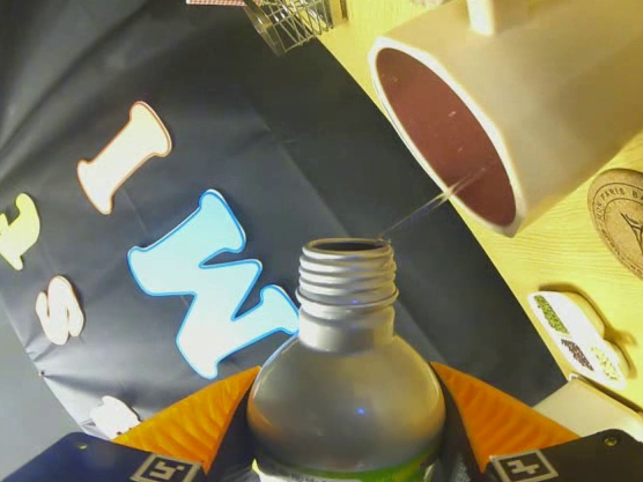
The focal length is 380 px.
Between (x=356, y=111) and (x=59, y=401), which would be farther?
(x=59, y=401)

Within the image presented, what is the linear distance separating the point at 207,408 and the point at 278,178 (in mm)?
601

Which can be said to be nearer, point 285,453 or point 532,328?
point 285,453

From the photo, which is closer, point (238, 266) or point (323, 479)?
point (323, 479)

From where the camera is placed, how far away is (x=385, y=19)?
312 millimetres

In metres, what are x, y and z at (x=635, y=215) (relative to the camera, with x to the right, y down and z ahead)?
(0.169, -0.013, 0.154)

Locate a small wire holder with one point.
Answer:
(295,4)

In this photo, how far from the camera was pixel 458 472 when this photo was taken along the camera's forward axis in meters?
0.080

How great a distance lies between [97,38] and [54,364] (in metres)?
1.010

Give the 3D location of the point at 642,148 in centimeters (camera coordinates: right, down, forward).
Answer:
(14.9, -4.7, 12.5)

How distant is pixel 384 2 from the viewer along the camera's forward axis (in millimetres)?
282

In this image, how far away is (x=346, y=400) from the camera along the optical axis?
94 mm

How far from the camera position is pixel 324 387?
9.7 cm

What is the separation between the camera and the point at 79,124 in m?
0.747

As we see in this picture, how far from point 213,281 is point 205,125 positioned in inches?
13.97

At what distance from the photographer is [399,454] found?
0.296 ft

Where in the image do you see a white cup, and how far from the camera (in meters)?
(545, 99), 0.066 meters

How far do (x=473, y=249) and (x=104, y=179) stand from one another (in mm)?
793

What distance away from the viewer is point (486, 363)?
588mm
